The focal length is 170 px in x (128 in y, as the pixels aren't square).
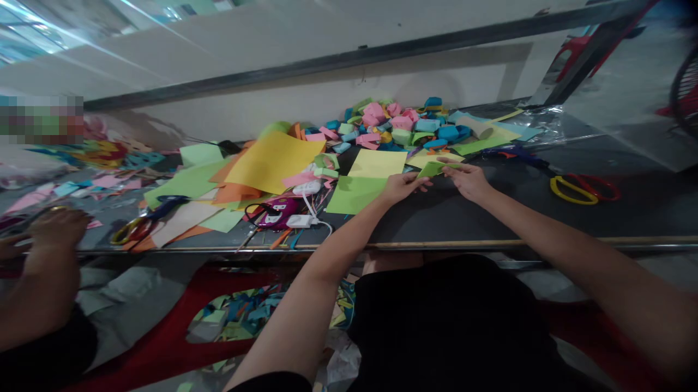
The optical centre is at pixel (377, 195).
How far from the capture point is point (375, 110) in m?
0.538

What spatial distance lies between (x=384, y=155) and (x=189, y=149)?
789 mm

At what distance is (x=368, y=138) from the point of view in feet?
1.714

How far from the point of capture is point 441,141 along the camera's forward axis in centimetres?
51.2

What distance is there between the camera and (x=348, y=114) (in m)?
0.635

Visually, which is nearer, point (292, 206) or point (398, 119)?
point (292, 206)

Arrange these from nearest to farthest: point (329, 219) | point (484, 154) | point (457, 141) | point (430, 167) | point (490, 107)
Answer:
point (430, 167), point (329, 219), point (484, 154), point (457, 141), point (490, 107)

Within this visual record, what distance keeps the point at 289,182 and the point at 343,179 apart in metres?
0.145

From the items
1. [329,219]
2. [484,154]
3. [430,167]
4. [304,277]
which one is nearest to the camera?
[304,277]

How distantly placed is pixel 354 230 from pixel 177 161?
39.40 inches

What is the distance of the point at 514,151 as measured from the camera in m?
0.442

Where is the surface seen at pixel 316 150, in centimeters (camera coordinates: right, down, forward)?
(-20.1, -19.7, 56.9)

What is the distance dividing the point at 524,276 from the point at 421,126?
1.040 meters

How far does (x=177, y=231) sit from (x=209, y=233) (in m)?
0.110

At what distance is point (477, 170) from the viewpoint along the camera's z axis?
1.164 ft

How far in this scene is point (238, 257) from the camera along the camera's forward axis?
3.511ft

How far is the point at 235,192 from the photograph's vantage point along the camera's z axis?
19.65 inches

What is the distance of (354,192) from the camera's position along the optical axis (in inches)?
18.03

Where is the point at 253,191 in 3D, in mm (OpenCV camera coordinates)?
(-348, -15, 488)

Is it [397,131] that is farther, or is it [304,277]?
[397,131]

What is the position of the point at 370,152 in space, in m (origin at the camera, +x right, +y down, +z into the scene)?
(-0.020, -0.174, 0.522)

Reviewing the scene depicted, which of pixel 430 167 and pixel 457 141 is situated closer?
pixel 430 167

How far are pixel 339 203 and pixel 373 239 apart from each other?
0.155m
